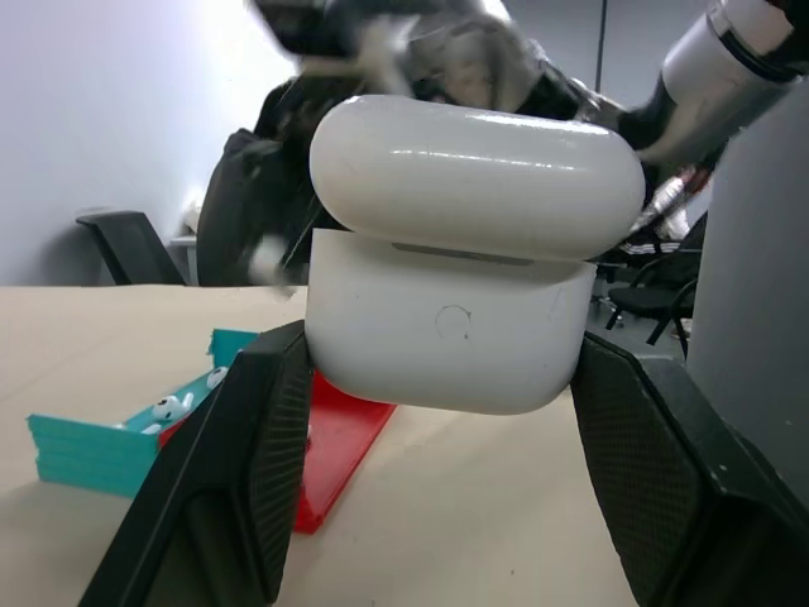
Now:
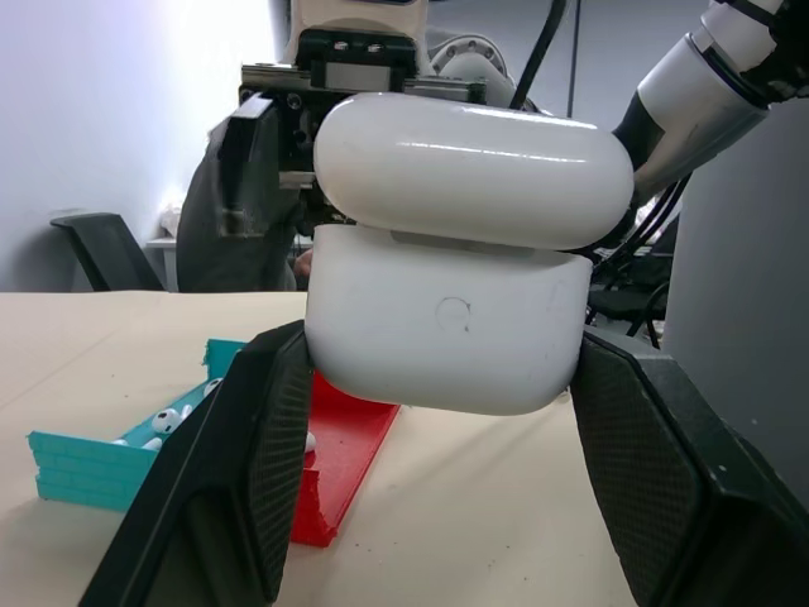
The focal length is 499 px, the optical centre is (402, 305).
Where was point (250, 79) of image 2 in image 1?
moved
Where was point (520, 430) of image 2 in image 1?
[522, 422]
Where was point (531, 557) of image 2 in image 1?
[522, 547]
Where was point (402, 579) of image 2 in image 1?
[388, 566]
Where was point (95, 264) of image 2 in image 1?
[118, 261]
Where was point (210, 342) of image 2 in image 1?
[215, 331]
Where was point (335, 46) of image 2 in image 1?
moved
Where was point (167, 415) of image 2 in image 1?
[168, 402]
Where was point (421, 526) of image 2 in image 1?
[412, 515]
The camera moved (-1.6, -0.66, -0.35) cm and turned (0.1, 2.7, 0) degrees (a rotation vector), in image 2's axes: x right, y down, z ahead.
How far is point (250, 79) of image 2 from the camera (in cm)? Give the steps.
Same point in image 1: it moved, so can't triangulate
Estimated depth ~ 16.8 cm
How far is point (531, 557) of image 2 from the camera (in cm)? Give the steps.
Same point in image 1: (522, 547)
Lens distortion: small
Without the rotation = (522, 547) rotated by (-0.1, -2.7, 0) degrees = (497, 546)
Disparity in x = 497 - 531 = -34 px
Pixels from centre = 497 - 402 = 95 px
Depth = (focal length * move right - pixels from centre * move ahead) / disparity = (499 * (-1.6) - 95 * (-0.35)) / (-34) = (-798.4 - (-33.25)) / (-34) = -765.15 / (-34) = 22.5 cm
